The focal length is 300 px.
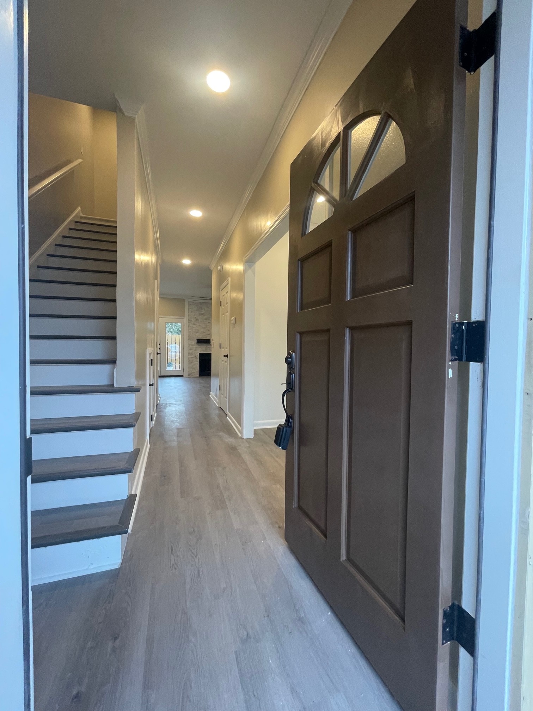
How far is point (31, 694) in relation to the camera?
542mm

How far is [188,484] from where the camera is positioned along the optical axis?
2.39 m

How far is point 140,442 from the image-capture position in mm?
2559

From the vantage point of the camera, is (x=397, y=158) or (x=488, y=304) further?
(x=397, y=158)

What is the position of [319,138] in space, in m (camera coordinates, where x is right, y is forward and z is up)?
(0.24, 1.33, 0.96)

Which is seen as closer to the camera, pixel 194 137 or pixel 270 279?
pixel 194 137

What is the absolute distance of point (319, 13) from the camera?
4.74 feet

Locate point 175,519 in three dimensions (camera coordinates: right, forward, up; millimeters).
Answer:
(-576, 1898, -1037)

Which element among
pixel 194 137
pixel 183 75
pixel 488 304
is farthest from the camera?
pixel 194 137

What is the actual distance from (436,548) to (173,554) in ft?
4.46

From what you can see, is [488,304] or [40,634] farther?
[40,634]

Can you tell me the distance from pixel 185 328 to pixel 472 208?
1025 centimetres

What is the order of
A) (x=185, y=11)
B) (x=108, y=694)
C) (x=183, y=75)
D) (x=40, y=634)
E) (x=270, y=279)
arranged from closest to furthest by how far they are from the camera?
(x=108, y=694) → (x=40, y=634) → (x=185, y=11) → (x=183, y=75) → (x=270, y=279)

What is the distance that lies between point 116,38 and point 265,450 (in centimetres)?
324

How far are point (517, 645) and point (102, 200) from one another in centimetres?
586

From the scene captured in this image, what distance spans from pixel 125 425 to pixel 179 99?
2.16m

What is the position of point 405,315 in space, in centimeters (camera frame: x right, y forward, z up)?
(40, 85, 11)

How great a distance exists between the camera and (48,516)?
4.98 ft

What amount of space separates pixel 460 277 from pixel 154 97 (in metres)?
2.30

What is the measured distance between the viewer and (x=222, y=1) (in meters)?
1.40

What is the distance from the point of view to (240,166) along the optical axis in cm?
277

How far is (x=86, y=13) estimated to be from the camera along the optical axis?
1483mm

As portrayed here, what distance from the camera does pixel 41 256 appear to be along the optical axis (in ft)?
9.65
